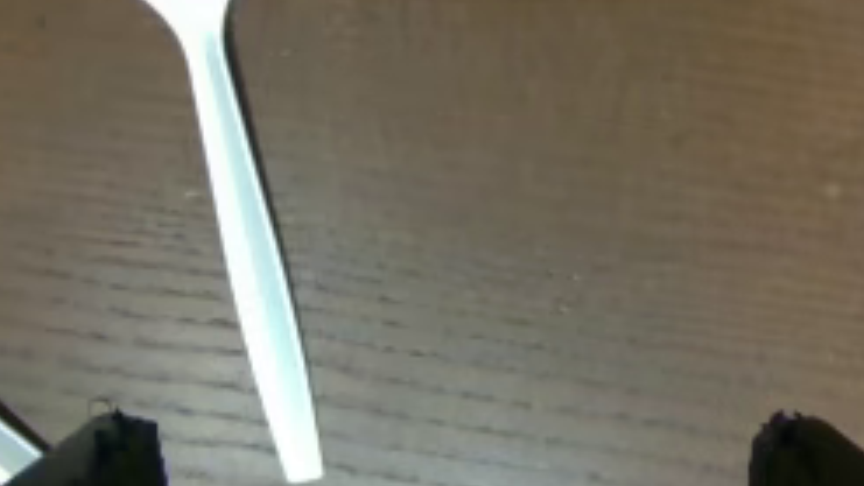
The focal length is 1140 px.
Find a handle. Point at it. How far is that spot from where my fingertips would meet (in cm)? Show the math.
Where the fingertips would meet: pixel (437, 477), depth ≈ 9.5 cm
Handle: pixel (239, 197), depth ≈ 24.2 cm
Ahead = object depth - fingertip depth = 24.2 - 9.5 = 14.7 cm
Right of the fingertips ≈ -4.4 cm
Down from the fingertips ≈ -0.8 cm
Total distance = sqrt(ahead^2 + right^2 + down^2) = sqrt(14.7^2 + (-4.4)^2 + (-0.8)^2) = 15.4 cm
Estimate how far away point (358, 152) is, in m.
0.243
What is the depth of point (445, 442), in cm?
25.0
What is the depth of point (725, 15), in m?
0.243
